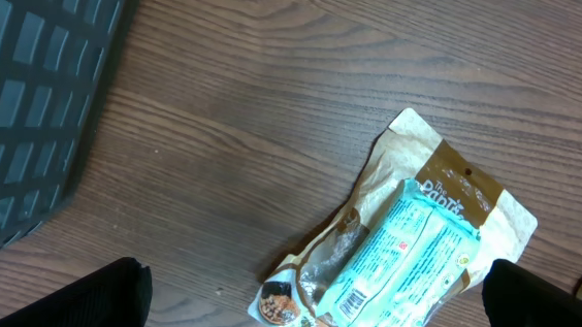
So how far away from us is point (x=259, y=127) in this picture? Measure in m.
About 0.299 m.
So how far away from us is point (x=552, y=302) in this picture? Measure in m.
About 0.066 m.
So how far away from us is point (x=379, y=267) in this picture? Measure in m.
About 0.252 m.
So how far away from us is point (x=477, y=95) in this picture? Measure in m.
About 0.291 m.
So how far away from us is point (x=424, y=285) in this picture? Measure in m.
About 0.246 m.
So how far away from us is point (x=191, y=247) in this picture? Measure in m.
About 0.309 m.
Now find how far point (x=191, y=247) is from point (x=424, y=285). Measure in m.
About 0.201 m.
how far apart point (x=379, y=267) and point (x=353, y=118)
Measure in m.
About 0.128 m.
